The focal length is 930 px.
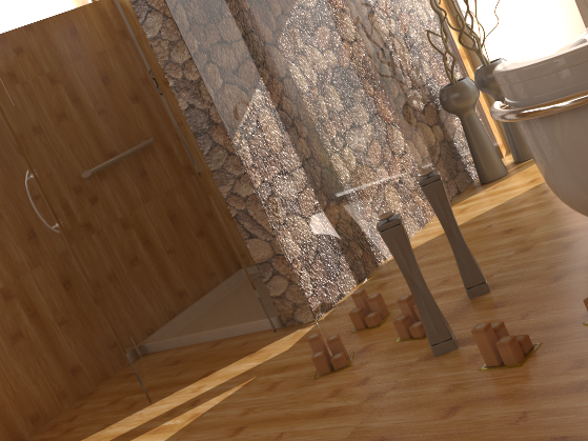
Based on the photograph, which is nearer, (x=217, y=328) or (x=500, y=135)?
(x=217, y=328)

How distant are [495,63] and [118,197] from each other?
2071 millimetres

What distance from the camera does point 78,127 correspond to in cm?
476

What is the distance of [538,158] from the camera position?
3.29 m

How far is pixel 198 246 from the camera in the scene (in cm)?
520

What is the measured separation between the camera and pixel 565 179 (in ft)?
10.5

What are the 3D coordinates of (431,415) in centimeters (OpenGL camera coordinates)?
(38, -54, -261)

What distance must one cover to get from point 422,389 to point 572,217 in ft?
4.30

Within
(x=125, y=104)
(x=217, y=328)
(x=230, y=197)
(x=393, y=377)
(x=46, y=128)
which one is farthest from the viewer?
(x=125, y=104)

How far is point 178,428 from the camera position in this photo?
339 cm

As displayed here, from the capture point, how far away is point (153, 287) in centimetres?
489

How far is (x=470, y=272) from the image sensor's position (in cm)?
335

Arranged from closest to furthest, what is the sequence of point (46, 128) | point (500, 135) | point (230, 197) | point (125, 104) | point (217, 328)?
point (230, 197), point (217, 328), point (46, 128), point (125, 104), point (500, 135)

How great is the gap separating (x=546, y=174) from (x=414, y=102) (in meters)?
1.60

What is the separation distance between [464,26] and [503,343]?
264 centimetres

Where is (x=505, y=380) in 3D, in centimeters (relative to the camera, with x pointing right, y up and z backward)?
(58, -44, -262)

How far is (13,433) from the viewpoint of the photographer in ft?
13.4

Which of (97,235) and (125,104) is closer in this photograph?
(97,235)

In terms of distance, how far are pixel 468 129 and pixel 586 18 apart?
32.0 inches

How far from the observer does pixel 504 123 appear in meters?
5.06

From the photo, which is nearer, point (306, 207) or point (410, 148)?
point (306, 207)

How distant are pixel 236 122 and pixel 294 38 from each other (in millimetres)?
629

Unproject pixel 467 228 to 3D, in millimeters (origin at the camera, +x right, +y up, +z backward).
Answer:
(773, -40, -4286)
